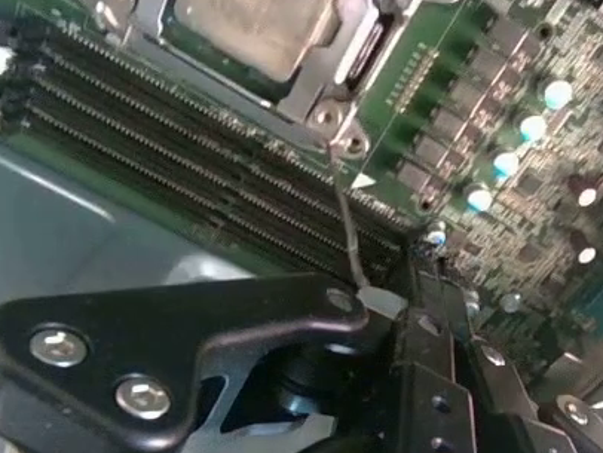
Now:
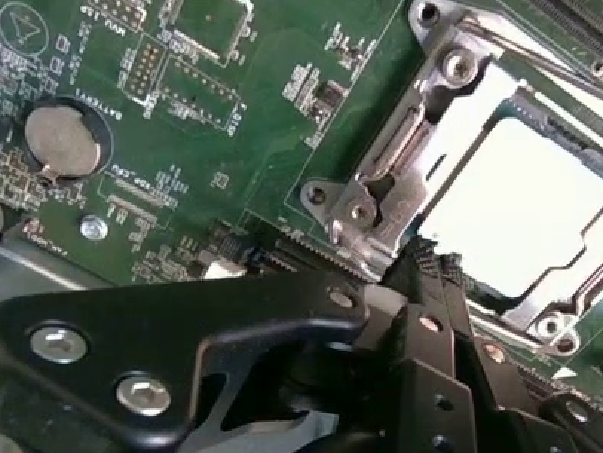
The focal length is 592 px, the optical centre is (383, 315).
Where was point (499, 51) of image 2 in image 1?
out of view
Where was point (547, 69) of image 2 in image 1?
out of view
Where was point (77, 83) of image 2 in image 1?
out of view
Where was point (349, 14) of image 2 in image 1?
out of view
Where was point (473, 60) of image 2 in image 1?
out of view
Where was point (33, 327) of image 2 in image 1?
on the gripper
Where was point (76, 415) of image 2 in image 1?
on the gripper
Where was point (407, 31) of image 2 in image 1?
out of view
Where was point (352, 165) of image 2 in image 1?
out of view
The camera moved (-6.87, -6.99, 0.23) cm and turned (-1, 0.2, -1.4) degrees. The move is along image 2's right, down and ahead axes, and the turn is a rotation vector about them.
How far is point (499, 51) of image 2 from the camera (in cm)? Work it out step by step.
Match in image 1: out of view, so can't triangulate
Depth by eye ≈ 14.4 cm
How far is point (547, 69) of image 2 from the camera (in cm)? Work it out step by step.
Match in image 1: out of view, so can't triangulate
Depth by eye ≈ 14.7 cm
